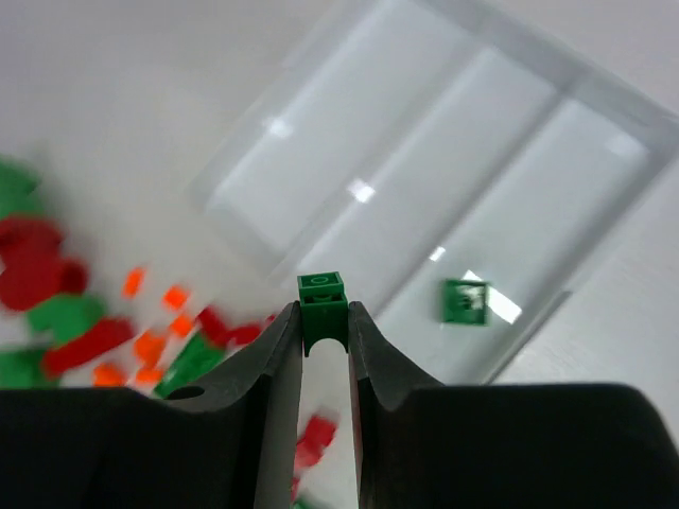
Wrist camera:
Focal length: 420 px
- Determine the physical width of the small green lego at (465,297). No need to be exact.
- Around 31 mm, I'd say.
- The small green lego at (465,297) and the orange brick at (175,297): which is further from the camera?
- The orange brick is further.
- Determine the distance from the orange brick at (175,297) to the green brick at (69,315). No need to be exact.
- Straight line: 82 mm.
